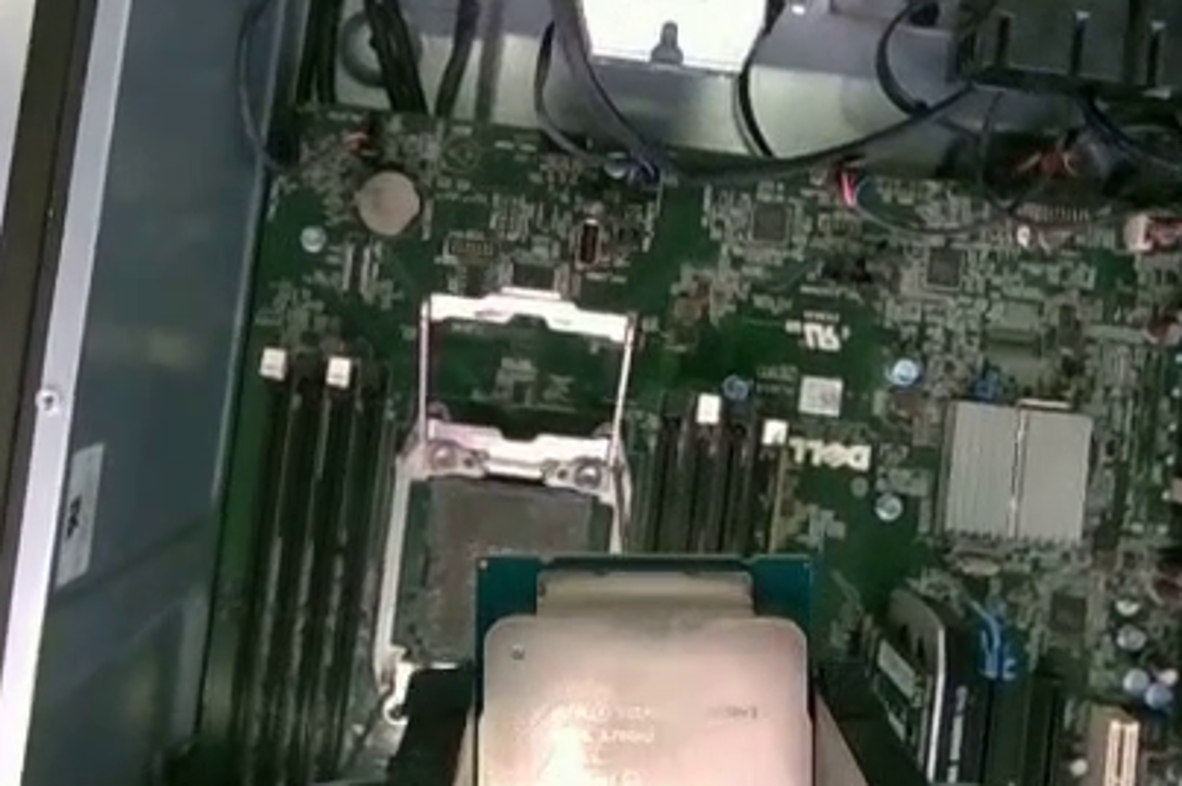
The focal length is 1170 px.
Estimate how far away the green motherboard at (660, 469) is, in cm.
37.8
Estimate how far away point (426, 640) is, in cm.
36.8
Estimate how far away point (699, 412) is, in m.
0.357
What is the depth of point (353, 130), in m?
0.378
